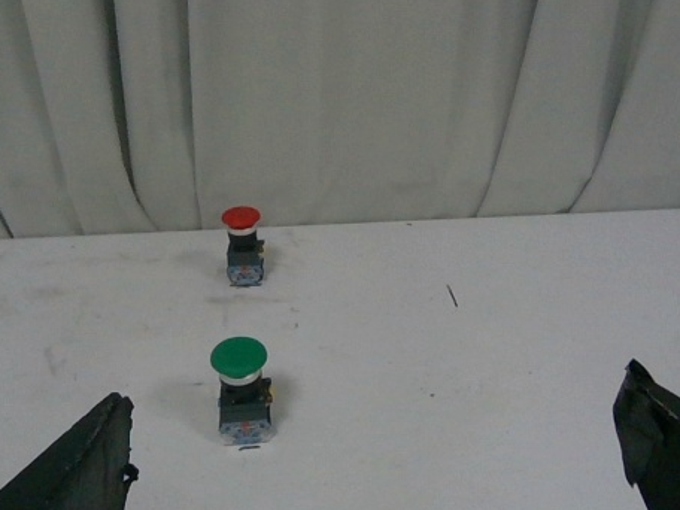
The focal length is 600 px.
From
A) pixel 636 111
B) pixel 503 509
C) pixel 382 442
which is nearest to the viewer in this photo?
pixel 503 509

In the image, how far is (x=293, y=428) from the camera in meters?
0.441

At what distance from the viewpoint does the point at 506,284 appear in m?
0.617

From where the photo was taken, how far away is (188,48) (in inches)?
22.89

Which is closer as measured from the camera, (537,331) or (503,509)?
(503,509)

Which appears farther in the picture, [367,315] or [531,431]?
[367,315]

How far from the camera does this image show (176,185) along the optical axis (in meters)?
0.667

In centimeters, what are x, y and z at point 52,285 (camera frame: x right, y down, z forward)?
(-30.2, 3.2, 60.4)

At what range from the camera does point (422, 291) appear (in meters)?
0.602

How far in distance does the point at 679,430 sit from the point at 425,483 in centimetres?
33.9

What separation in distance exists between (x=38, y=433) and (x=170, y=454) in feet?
0.351

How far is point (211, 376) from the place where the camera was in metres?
0.488

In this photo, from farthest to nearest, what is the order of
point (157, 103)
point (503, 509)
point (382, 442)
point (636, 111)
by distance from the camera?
point (636, 111)
point (157, 103)
point (382, 442)
point (503, 509)

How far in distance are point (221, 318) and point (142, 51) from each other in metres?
0.272

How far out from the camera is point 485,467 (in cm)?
41.3

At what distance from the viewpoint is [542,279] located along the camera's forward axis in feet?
2.046

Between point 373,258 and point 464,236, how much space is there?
4.72 inches

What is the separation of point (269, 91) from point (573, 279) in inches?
14.48

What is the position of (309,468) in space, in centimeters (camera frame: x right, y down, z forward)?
(-2.1, 14.8, 40.8)

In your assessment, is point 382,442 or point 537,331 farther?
point 537,331

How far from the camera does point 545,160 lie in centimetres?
69.4

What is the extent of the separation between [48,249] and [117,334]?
0.677 feet

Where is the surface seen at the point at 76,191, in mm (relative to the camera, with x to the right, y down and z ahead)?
(-298, -72, 653)
